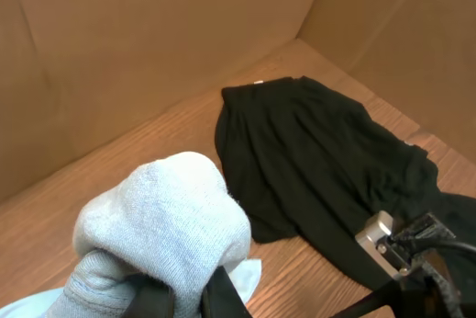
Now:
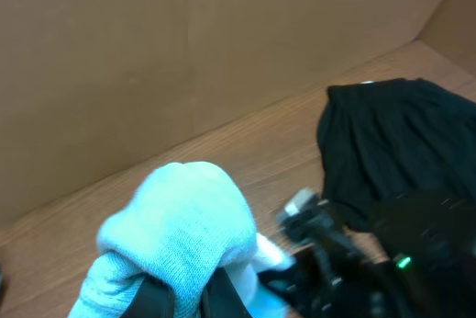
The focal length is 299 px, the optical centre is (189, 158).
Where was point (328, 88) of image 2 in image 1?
[222, 90]
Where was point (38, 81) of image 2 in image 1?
out of view
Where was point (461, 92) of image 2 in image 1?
[338, 88]
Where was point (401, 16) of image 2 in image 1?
[282, 15]
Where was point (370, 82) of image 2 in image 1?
[261, 82]
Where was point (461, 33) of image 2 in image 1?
[332, 34]
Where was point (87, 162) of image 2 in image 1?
out of view
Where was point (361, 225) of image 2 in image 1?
[265, 236]
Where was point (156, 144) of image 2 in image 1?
[25, 173]
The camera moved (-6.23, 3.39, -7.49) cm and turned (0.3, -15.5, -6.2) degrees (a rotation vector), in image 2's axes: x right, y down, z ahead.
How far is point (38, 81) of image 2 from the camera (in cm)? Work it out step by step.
In image 1: out of view, so can't triangulate
Estimated depth: about 37.3 cm
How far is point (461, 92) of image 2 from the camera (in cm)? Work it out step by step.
In image 1: (338, 88)
Lens distortion: small
Without the rotation = (338, 88) rotated by (-0.3, 15.5, 6.2) degrees = (467, 100)
Parallax in y = 100 - 92 = 8 px, too small to triangulate
Estimated depth: about 69.5 cm
